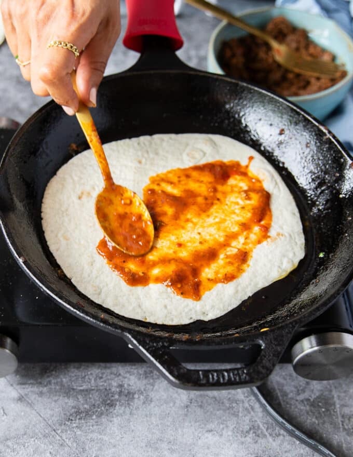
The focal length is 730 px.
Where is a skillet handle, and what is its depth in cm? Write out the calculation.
Pixel: (215, 375)
Endpoints: (146, 360), (279, 360)
Size in pixels = 279 - 146 = 133 px
True size ≈ 8.3 cm
Depth = focal length * true size / size in pixels = 730 * 8.3 / 133 = 45.6 cm
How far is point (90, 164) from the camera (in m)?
0.596
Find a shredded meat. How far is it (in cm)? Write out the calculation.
Pixel: (265, 65)
Endpoints: (220, 50), (345, 73)
Size in pixels = sqrt((345 - 220)^2 + (73 - 50)^2) = 127 px
True size ≈ 12.8 cm
Depth = focal length * true size / size in pixels = 730 * 12.8 / 127 = 73.6 cm
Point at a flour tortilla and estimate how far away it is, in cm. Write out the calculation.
Pixel: (135, 175)
Endpoints: (43, 216), (303, 239)
Size in pixels = sqrt((303 - 43)^2 + (239 - 216)^2) = 261 px
True size ≈ 20.2 cm
Depth = focal length * true size / size in pixels = 730 * 20.2 / 261 = 56.5 cm
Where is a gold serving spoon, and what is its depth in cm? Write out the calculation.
Pixel: (116, 198)
Endpoints: (71, 73), (139, 254)
Size in pixels = sqrt((139 - 71)^2 + (254 - 73)^2) = 193 px
True size ≈ 14.9 cm
Depth = focal length * true size / size in pixels = 730 * 14.9 / 193 = 56.4 cm
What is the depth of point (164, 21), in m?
0.620
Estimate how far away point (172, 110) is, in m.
0.645
